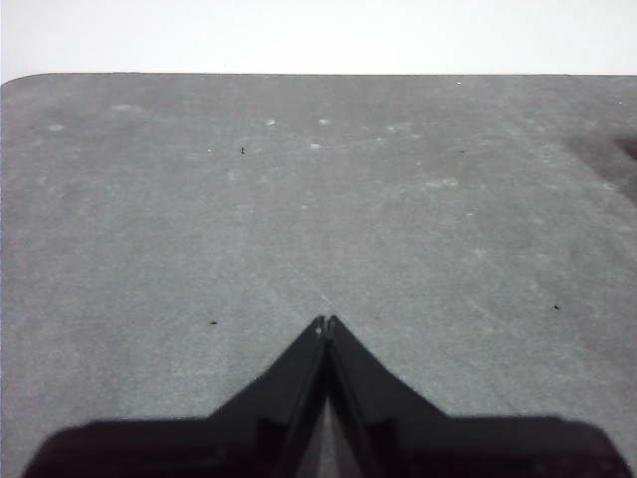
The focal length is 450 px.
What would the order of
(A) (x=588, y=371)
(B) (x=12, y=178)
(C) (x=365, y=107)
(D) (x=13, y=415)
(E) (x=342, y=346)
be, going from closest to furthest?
(E) (x=342, y=346), (D) (x=13, y=415), (A) (x=588, y=371), (B) (x=12, y=178), (C) (x=365, y=107)

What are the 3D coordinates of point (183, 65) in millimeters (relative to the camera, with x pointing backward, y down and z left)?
(-651, -250, 204)

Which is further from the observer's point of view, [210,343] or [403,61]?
[403,61]

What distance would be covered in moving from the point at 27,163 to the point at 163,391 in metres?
0.31

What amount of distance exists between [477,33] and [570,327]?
53.7 centimetres

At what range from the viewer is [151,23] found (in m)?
0.61

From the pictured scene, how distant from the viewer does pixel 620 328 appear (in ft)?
0.92

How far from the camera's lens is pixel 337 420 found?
4.23 inches

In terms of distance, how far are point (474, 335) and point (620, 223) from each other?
0.660 feet

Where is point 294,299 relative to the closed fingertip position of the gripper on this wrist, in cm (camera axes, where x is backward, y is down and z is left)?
(-15.8, 1.1, 2.0)

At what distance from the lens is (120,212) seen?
364mm

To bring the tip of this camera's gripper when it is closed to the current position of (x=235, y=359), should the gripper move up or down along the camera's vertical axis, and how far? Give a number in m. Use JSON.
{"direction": "down", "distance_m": 0.040}

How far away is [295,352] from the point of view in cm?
10.6

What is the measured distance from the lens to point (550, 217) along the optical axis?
382 mm

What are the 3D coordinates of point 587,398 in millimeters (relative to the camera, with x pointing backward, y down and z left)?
(-238, 84, -137)

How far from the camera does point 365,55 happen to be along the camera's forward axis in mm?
673

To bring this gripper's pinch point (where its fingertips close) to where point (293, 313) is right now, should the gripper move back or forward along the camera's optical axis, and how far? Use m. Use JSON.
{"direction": "forward", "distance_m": 0.148}

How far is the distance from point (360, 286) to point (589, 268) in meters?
0.17

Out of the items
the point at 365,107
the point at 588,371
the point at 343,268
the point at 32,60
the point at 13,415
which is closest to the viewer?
the point at 13,415

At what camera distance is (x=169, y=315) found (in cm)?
27.5

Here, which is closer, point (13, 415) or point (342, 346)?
point (342, 346)

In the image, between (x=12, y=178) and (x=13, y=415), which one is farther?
(x=12, y=178)

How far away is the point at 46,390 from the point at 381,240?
0.23m

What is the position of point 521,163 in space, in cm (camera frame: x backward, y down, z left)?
(-46.4, -7.8, -19.9)

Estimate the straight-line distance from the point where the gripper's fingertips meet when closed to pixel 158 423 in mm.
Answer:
79

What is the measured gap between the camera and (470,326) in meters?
0.28

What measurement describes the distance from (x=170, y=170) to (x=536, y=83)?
55.9 cm
